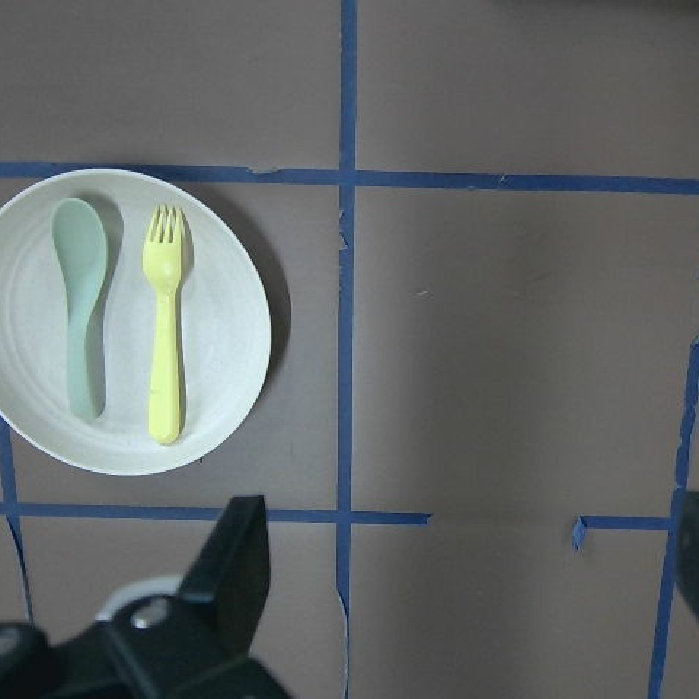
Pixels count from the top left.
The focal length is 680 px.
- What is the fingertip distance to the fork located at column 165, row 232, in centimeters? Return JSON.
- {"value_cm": 33.8}
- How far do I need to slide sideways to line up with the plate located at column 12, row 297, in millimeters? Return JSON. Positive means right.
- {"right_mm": -285}
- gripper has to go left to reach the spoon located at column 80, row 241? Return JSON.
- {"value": true}
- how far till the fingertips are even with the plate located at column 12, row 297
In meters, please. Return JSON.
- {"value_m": 0.287}
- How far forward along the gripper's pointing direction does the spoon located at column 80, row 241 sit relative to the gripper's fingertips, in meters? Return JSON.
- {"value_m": 0.278}
